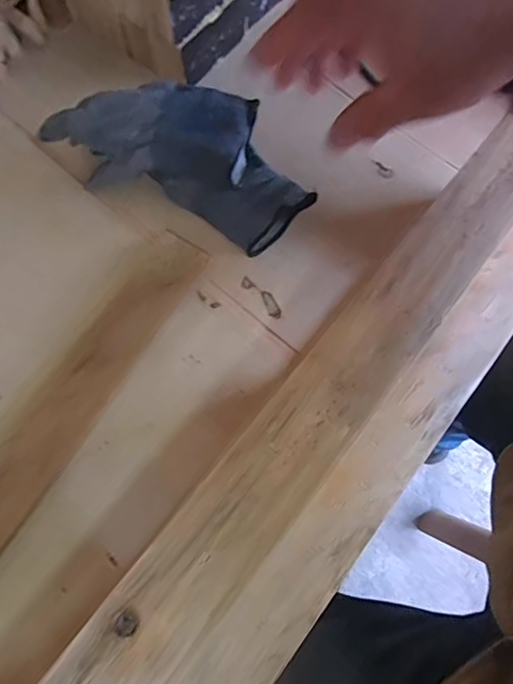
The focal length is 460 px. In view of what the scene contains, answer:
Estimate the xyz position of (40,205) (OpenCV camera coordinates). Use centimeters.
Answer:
(-22.7, -14.3, 48.6)

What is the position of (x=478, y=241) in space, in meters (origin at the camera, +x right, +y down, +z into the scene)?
(0.173, -0.078, 0.360)

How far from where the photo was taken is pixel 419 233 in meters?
0.36

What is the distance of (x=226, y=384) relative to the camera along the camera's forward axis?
1.435 feet

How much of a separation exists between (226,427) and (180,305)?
12.8 cm

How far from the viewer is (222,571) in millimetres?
275

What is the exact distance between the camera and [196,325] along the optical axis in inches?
17.89

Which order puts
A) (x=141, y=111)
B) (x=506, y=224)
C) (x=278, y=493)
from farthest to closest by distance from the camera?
1. (x=141, y=111)
2. (x=506, y=224)
3. (x=278, y=493)

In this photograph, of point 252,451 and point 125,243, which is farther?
point 125,243

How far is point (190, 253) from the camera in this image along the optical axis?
1.540ft

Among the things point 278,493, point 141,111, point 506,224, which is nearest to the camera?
point 278,493

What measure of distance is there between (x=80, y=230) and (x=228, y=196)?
0.515 feet

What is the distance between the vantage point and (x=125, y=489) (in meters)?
0.40

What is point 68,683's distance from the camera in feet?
0.83

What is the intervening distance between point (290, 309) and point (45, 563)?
12.18 inches

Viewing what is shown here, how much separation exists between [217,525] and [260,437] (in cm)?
6.0

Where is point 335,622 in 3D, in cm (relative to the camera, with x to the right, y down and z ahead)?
(7.6, 26.9, 44.4)

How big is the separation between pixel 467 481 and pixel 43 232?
930mm

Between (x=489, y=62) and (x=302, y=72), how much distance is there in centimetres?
10.9

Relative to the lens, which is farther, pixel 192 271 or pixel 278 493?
pixel 192 271

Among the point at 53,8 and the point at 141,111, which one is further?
the point at 53,8

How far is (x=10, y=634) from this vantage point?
36.1 cm

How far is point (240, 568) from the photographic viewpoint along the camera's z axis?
275 millimetres
